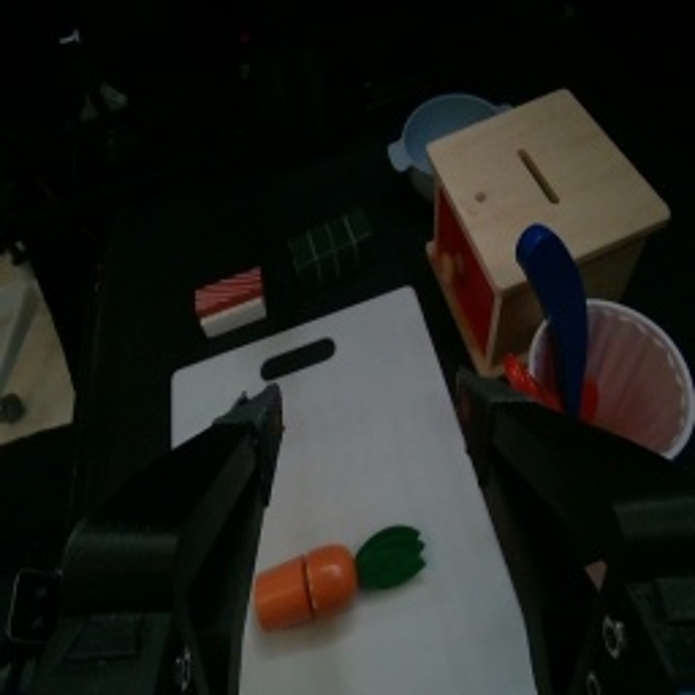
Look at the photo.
The camera sees the white cutting board at [340, 435] at a depth of 41.2 centimetres.
Between the carrot at [313, 585] and pixel [158, 264], the one more in the foreground is the carrot at [313, 585].
Judging by eye, pixel [609, 232] is 33.6 centimetres from the camera.
Pixel [424, 609] is at a depth of 33.3 centimetres.
The distance between the camera and pixel [226, 585] comes out to 10.6 centimetres.
